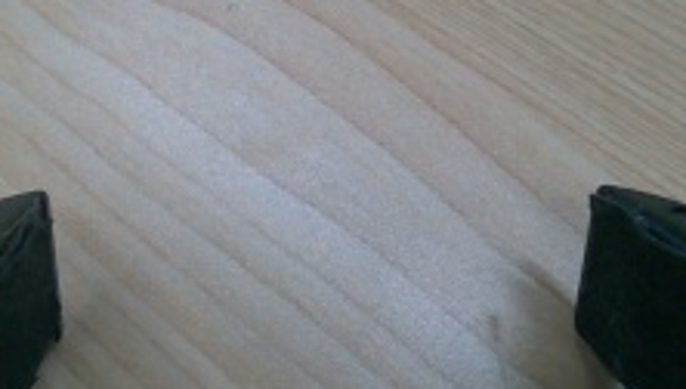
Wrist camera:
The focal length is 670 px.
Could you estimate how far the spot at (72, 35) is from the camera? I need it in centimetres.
12.2 cm

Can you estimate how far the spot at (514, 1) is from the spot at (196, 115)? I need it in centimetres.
6.8 cm

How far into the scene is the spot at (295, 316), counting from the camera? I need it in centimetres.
10.2 cm

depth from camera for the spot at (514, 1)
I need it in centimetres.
13.8 cm

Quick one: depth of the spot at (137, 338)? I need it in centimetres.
9.8 cm

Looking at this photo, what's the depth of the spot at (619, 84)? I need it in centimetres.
13.0 cm

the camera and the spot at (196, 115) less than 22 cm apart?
yes

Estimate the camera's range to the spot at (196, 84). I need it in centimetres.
12.0 cm

